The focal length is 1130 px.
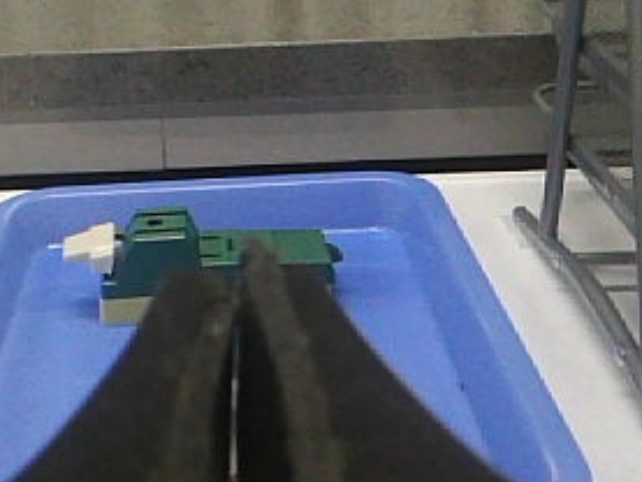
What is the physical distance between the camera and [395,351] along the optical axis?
560mm

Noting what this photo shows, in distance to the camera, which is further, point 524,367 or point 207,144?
point 207,144

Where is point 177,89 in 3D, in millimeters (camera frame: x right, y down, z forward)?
(-94, -99, 740)

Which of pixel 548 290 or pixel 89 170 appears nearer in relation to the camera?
pixel 548 290

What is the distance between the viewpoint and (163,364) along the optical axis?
0.328 feet

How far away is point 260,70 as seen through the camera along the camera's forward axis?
73.8 cm

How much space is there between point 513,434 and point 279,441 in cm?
38.8

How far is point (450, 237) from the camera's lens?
0.613m

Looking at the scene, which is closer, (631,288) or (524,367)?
(524,367)

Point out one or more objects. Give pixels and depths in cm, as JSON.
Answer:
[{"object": "blue tray", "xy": [35, 385], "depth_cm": 53.4}]

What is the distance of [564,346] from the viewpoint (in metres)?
0.570

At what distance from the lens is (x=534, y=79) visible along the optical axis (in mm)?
753

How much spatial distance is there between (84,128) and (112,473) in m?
0.690

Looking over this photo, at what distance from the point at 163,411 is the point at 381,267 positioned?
549mm

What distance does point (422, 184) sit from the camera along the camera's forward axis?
67.8cm

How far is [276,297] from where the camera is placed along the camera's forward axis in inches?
4.48

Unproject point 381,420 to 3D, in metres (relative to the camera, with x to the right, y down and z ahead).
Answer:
(0.004, 0.013, 0.089)
